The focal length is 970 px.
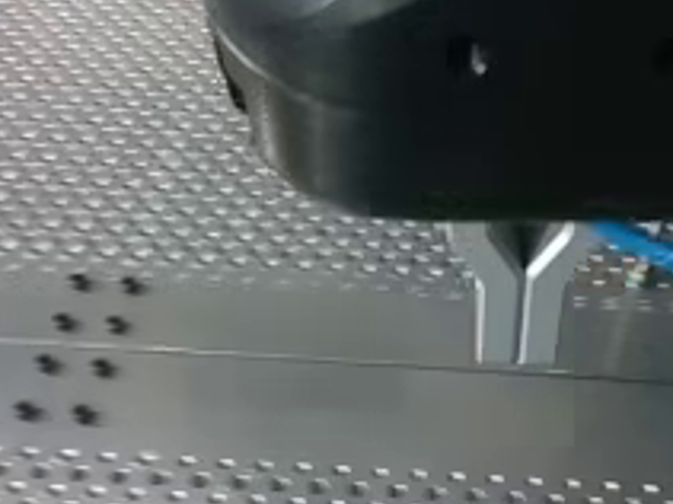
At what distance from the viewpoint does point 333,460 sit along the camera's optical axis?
1.651 feet

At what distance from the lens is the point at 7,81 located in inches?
28.78

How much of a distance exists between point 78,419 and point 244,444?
8.9 cm

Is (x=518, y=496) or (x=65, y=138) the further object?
(x=65, y=138)

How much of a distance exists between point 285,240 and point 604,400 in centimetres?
22.0

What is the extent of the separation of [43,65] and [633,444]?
50.1 centimetres

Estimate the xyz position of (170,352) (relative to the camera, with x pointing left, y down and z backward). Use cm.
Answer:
(9.3, 5.7, -55.8)

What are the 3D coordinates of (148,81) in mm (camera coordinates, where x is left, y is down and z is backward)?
(134, -122, -726)

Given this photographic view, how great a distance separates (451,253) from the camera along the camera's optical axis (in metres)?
0.60

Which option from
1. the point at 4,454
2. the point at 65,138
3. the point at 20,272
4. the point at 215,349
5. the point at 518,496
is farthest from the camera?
the point at 65,138

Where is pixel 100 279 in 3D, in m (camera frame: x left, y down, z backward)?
(0.139, 0.017, -0.596)

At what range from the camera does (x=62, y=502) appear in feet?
1.63

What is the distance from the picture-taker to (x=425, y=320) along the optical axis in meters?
0.56

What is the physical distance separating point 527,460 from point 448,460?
0.04 metres

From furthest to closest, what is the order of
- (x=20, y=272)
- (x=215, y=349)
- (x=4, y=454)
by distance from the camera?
(x=20, y=272) > (x=215, y=349) > (x=4, y=454)

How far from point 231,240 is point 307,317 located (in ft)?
0.26

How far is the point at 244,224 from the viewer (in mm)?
623

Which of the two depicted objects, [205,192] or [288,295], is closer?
[288,295]

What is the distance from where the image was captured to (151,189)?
2.129ft

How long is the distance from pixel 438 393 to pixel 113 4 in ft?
1.45

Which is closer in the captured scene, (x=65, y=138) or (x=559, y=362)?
(x=559, y=362)

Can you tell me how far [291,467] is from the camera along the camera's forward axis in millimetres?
502

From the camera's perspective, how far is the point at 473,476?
1.614 feet
